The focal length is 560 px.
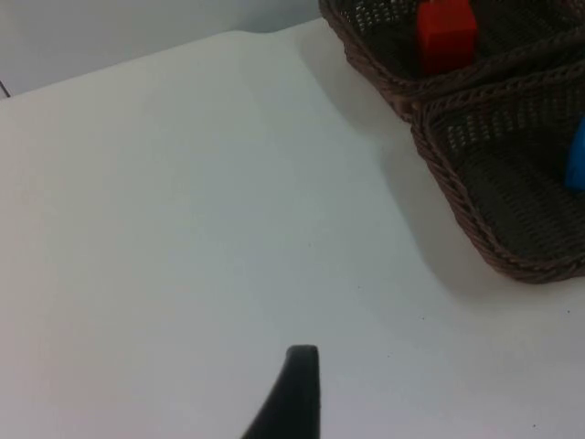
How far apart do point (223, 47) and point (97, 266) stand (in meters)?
0.315

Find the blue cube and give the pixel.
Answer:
[576,155]

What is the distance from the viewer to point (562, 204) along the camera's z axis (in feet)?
1.576

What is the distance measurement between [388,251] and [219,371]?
0.174 metres

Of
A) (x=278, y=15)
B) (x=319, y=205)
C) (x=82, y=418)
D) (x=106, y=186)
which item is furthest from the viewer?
(x=278, y=15)

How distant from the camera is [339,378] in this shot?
0.425m

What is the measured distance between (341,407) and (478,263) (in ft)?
0.550

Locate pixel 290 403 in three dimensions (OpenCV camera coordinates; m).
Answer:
(-0.001, 0.028, 0.090)

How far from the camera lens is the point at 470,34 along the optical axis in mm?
544

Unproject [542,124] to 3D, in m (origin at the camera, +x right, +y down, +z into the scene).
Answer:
(0.228, -0.097, 0.523)

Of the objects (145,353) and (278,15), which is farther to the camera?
(278,15)

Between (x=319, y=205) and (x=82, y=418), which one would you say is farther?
(x=319, y=205)

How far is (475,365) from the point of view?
1.384 feet

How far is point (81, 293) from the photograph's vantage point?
0.490 meters

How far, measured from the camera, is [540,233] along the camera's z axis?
1.524 ft

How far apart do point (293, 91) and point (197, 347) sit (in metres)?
0.307

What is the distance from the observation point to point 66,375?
17.58 inches

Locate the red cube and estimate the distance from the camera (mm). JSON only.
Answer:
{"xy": [446, 32], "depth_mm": 541}

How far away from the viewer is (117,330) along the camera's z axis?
1.528 ft
